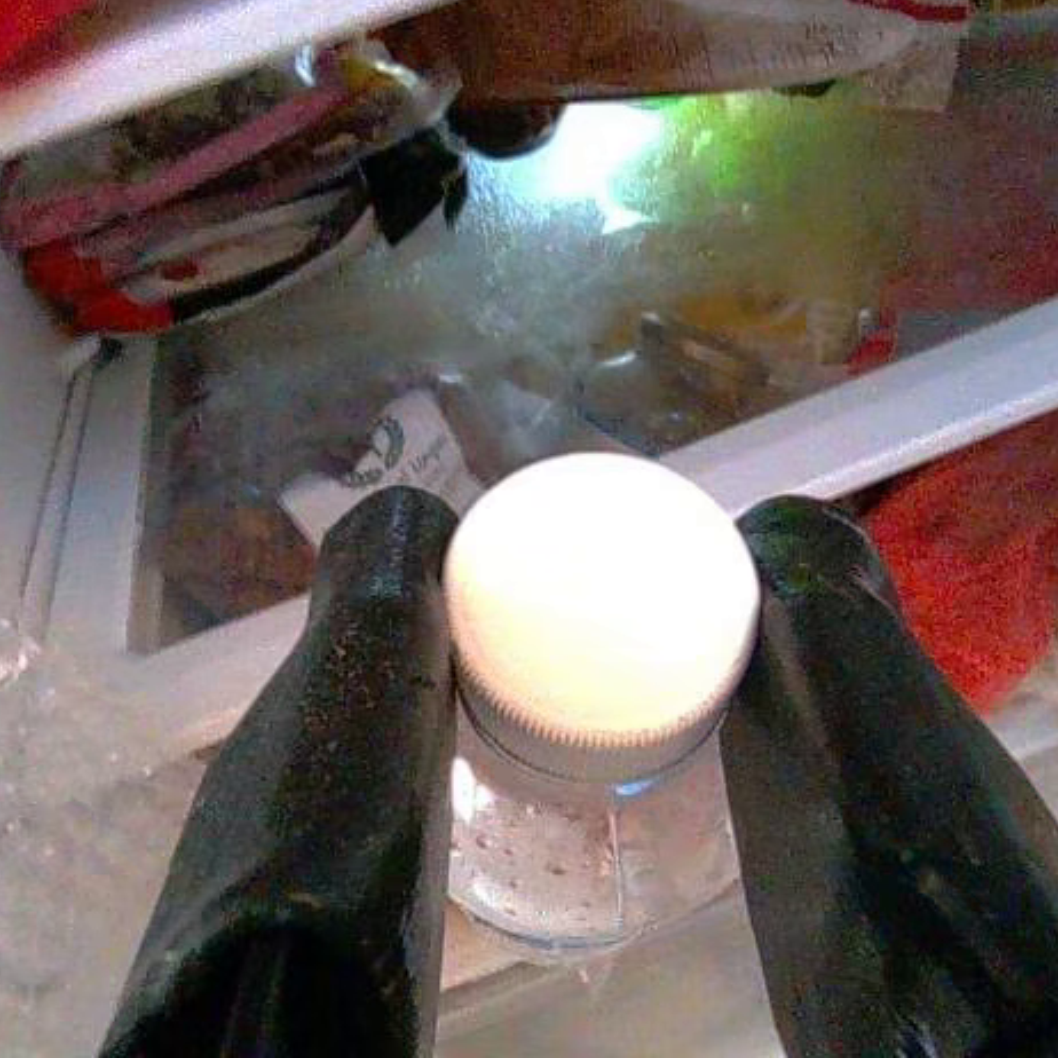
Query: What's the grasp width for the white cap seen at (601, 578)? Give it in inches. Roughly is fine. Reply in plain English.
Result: The width of the white cap seen at (601, 578) is 1 in.
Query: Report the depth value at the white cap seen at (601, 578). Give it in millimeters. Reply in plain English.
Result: The white cap seen at (601, 578) has a depth from the camera of 84 mm.
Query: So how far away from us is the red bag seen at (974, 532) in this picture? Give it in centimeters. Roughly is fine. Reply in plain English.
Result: The estimated depth of the red bag seen at (974, 532) from the camera is 37 cm.
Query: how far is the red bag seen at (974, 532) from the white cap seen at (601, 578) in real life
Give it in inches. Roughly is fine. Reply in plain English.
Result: The direct distance between the white cap seen at (601, 578) and the red bag seen at (974, 532) works out to 13 in.
